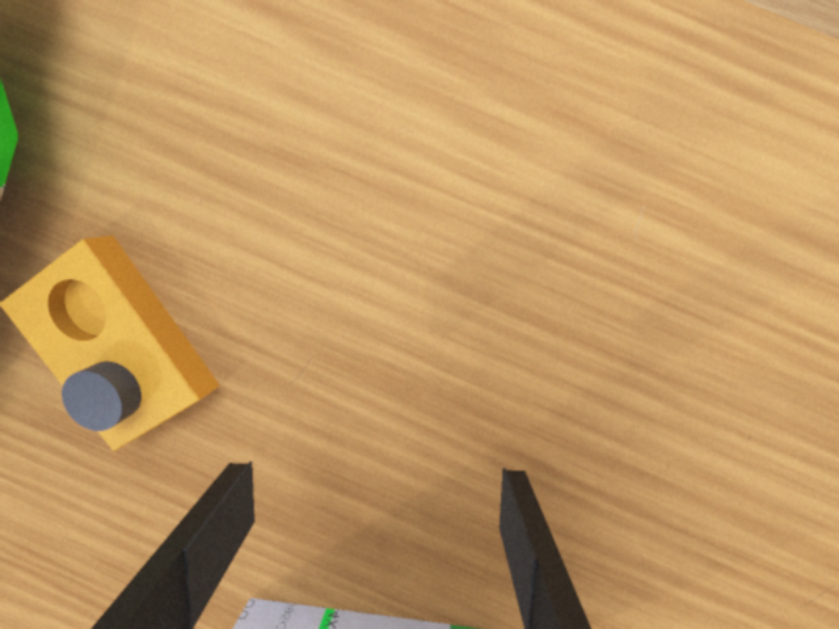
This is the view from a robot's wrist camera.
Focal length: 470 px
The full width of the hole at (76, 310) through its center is 2.2 centimetres.
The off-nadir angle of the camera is 16 degrees.
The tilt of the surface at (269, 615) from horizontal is 90 degrees.
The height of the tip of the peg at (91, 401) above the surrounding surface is 1.0 centimetres.
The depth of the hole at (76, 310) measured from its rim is 0.7 centimetres.
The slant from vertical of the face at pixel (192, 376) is 1 degree.
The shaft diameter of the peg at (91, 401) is 2.2 centimetres.
